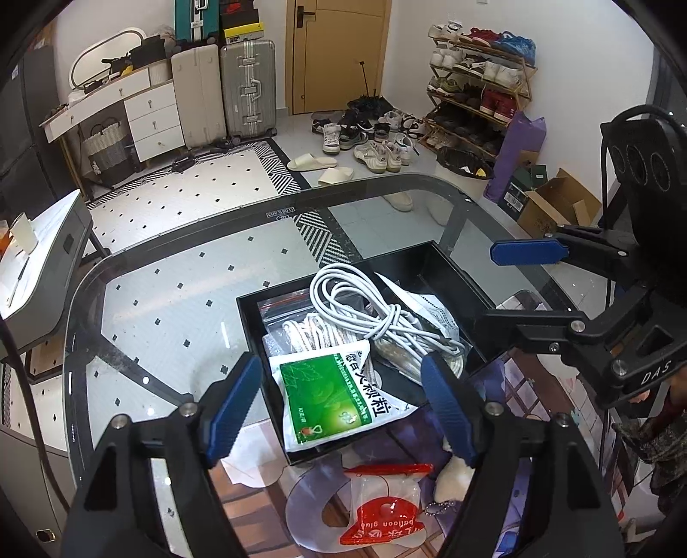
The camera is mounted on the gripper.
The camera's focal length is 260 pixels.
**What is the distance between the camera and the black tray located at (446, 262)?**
211 millimeters

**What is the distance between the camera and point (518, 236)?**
1090 millimeters

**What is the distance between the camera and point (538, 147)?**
1012 millimeters

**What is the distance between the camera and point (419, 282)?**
249 millimeters

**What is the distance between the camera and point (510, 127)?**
966 millimeters

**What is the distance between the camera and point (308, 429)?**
113 millimeters

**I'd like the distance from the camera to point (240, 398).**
83 millimeters

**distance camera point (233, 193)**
1101 millimeters

